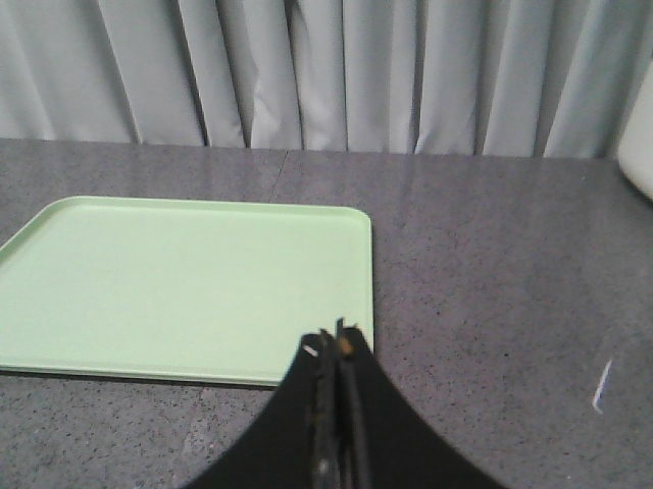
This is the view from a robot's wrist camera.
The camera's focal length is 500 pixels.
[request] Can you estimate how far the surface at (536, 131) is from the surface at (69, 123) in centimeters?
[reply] roughly 71 centimetres
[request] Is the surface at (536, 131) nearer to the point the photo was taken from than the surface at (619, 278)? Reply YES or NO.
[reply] NO
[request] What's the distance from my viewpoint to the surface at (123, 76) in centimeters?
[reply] roughly 73 centimetres
